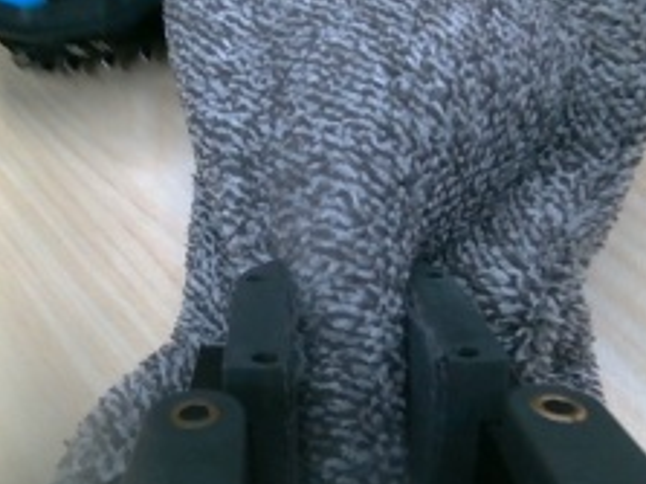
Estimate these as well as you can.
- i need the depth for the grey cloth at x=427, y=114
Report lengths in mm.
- The distance between the camera and the grey cloth at x=427, y=114 comes out to 82 millimeters.
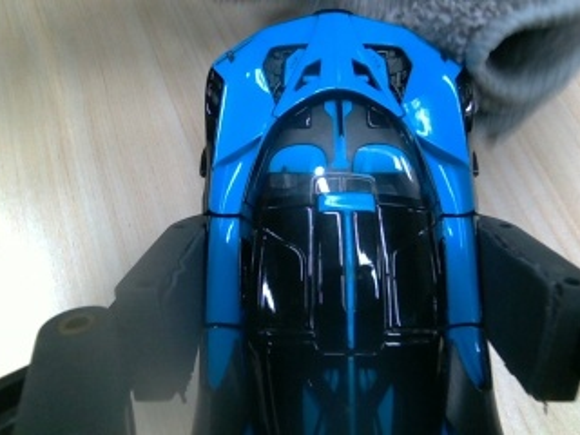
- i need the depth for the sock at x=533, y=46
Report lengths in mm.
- The distance between the camera and the sock at x=533, y=46 comes out to 117 millimeters.
